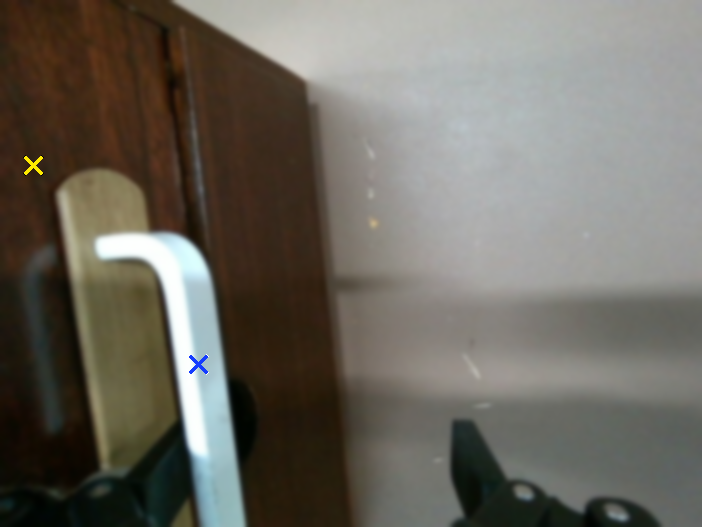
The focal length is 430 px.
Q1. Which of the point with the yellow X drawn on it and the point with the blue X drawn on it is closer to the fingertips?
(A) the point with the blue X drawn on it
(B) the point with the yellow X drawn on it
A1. A

